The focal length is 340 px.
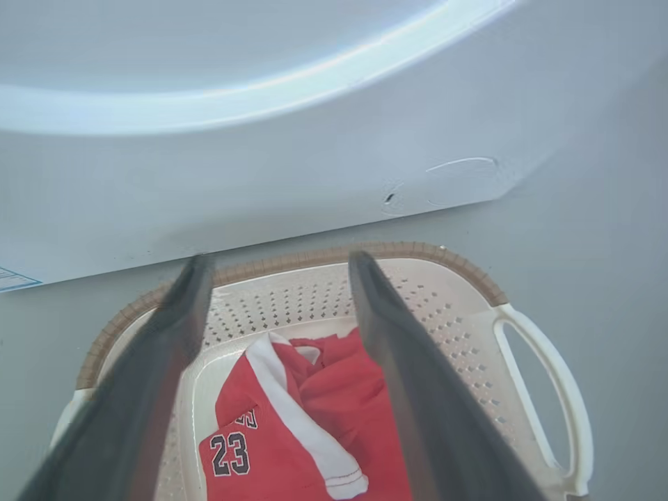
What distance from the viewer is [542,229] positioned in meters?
0.464

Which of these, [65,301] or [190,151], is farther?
[65,301]

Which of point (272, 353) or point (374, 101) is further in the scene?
point (272, 353)

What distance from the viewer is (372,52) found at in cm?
18.7

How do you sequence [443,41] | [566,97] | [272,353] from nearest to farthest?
[443,41]
[566,97]
[272,353]

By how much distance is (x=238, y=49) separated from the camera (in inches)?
6.66

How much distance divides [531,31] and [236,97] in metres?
0.158

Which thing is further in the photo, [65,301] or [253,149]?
[65,301]

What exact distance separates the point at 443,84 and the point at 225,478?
1.111ft

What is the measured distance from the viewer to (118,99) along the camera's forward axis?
17.3 cm

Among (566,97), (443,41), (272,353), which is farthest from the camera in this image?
(272,353)

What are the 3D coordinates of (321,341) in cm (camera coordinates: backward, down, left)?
(-35.3, 9.2, 1.4)

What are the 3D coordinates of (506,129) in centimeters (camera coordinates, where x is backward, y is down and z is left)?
(-26.6, -9.0, -12.6)

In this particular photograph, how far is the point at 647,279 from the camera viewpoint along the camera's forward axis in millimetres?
452

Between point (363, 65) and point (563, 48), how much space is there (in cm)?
11.1

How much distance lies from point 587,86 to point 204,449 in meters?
0.405

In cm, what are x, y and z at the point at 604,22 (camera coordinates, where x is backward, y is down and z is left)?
(-18.7, -12.0, -14.2)

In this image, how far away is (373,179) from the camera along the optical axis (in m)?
0.291

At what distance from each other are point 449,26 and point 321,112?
0.255 ft

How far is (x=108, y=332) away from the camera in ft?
0.720

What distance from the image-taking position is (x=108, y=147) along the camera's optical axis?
18.1cm

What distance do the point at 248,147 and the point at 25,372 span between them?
36.6 cm

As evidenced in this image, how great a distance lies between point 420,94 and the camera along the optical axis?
0.209m
